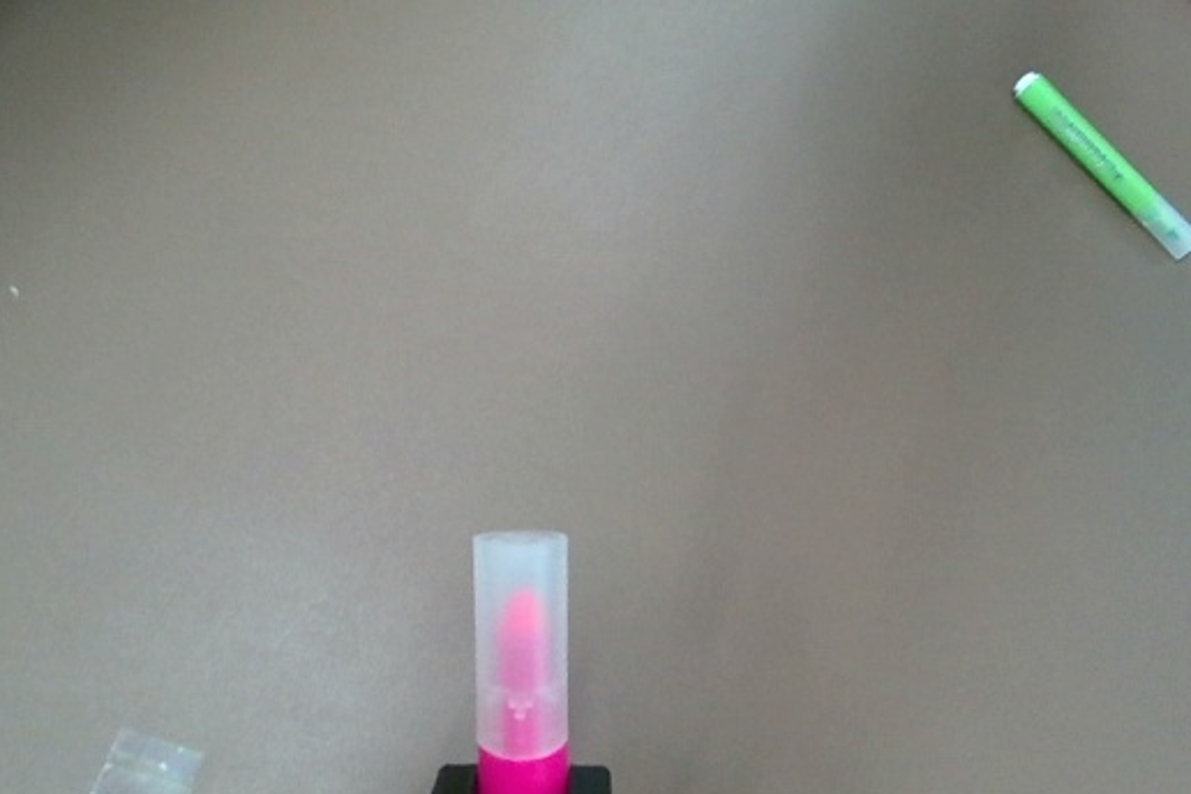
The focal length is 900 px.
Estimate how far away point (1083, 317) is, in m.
0.452
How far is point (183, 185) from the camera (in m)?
0.376
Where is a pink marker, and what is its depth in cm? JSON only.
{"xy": [515, 564], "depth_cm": 14.5}
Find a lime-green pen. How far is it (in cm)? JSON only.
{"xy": [1035, 91], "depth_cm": 48.5}
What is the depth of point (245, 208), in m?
0.378
